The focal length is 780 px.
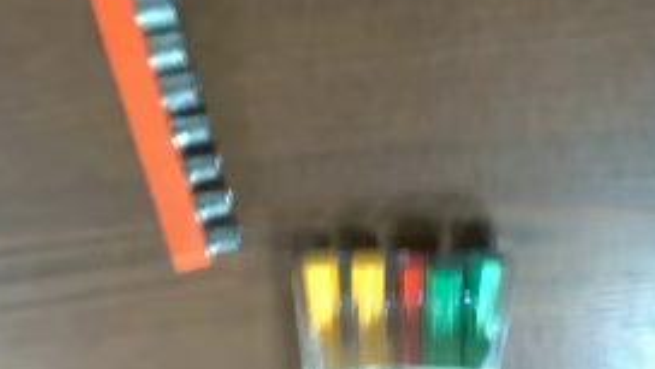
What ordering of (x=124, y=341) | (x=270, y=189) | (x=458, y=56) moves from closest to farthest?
(x=458, y=56), (x=270, y=189), (x=124, y=341)

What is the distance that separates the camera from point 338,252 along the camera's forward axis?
26.2 cm

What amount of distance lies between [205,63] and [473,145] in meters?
0.09

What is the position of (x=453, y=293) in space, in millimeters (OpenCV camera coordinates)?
(41, 34, 248)

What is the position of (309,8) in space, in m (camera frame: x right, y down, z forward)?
(-0.005, -0.054, 0.242)

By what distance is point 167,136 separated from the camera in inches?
9.56

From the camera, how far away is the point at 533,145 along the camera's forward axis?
24.9 centimetres

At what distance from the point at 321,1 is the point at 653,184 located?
0.12 m

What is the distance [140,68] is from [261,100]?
0.04 m

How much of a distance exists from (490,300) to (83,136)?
14.2cm

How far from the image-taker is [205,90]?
0.831 ft

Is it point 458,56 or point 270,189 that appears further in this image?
point 270,189

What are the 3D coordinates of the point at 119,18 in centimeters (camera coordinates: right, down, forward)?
(-6.0, -4.8, 23.1)

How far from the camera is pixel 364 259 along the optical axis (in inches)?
10.11

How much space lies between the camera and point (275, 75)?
24.9cm

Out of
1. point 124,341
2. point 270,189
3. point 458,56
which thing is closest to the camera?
point 458,56

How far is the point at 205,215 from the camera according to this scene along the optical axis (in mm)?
254

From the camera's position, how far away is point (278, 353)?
0.28 m

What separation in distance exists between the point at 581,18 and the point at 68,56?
162mm

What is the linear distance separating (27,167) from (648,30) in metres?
0.21

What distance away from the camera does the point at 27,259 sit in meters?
0.28

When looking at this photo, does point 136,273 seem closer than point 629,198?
No
